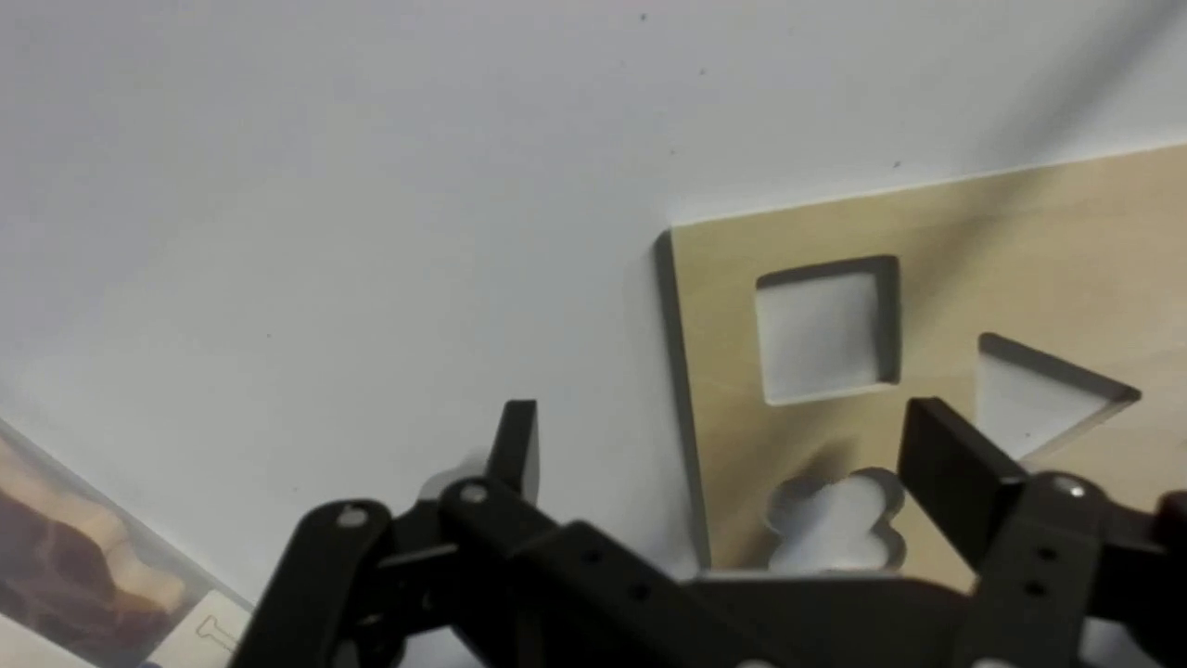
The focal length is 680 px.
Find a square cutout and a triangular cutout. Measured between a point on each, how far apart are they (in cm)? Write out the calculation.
Square cutout: at (826, 304), depth ≈ 16.9 cm
Triangular cutout: at (1044, 397), depth ≈ 17.7 cm
Gap across the image ≈ 6.4 cm
Depth gap = 17.7 − 16.9 = 0.8 cm
Total distance = √(gap across the image² + depth gap²) = √(6.4² + 0.8²) = 6.4 cm
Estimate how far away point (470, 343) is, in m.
0.17
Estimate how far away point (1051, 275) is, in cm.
16.6
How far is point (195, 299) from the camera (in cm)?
17.1
